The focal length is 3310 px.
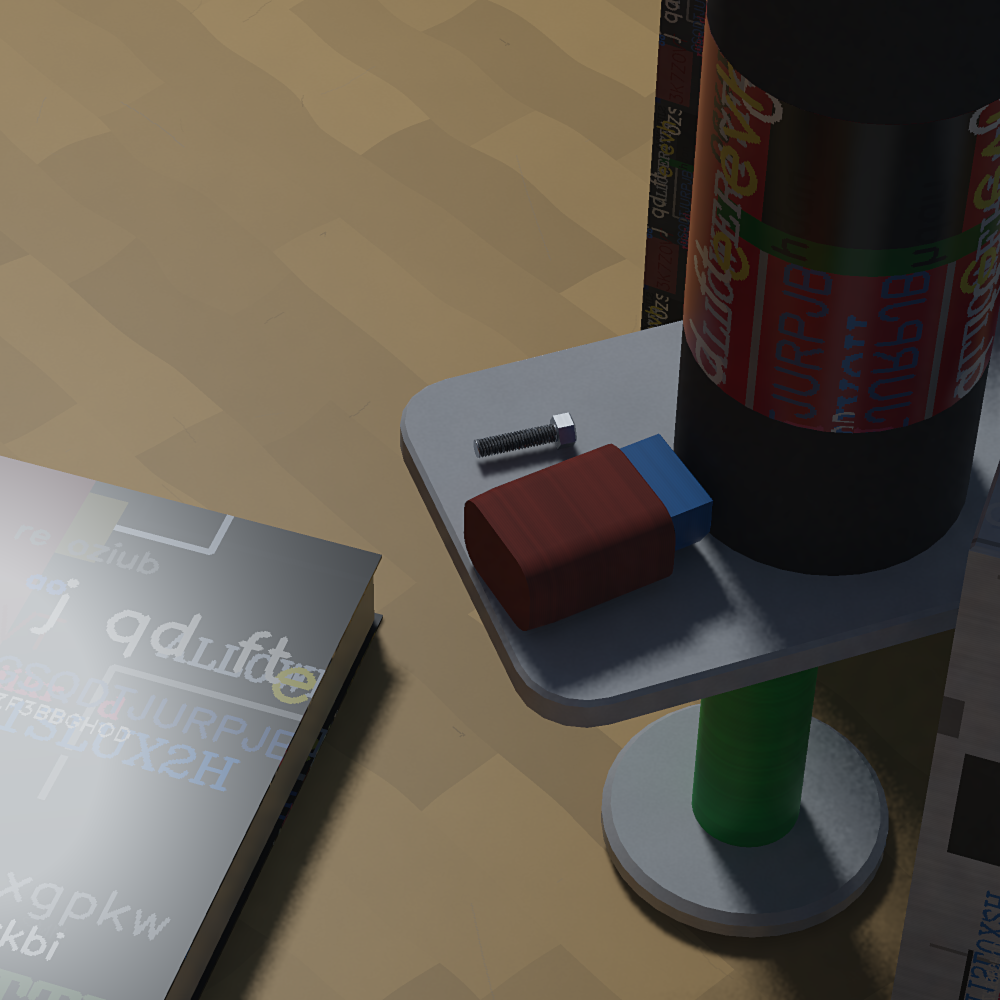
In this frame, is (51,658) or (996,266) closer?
(996,266)

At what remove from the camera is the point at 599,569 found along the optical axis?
0.631 metres

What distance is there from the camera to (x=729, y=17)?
572 mm

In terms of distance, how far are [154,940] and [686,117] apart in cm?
22.0

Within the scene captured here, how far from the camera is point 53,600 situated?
0.772 meters

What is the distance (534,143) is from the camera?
92.1cm

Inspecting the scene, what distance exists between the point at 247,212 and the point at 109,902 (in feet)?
0.820

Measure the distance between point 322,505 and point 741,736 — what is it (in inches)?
6.05

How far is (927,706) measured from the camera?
78.3cm

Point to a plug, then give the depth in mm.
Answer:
[585, 530], 632 mm

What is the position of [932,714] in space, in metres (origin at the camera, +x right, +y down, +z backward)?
(0.102, 0.051, -0.781)

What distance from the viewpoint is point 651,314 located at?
2.629 ft

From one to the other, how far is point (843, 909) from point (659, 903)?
0.041 m

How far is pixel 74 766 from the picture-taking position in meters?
0.738

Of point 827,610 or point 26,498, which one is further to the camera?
point 26,498

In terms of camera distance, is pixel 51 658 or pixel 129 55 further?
pixel 129 55

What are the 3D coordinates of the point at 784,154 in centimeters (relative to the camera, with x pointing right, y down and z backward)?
(5.0, -6.0, -57.8)

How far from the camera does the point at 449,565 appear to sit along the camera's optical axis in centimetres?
81.2
